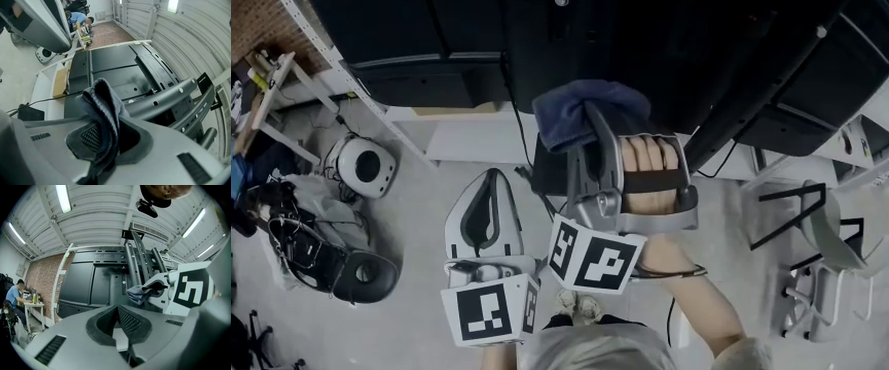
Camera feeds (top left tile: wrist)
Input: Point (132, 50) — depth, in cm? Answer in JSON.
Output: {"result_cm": 42.8}
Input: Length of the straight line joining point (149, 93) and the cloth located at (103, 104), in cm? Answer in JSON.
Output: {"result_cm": 19.7}
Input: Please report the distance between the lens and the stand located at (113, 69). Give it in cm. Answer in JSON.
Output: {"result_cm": 34.1}
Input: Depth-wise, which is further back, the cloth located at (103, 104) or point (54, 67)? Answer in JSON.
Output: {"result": "point (54, 67)"}
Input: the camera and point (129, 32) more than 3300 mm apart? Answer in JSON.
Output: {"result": false}
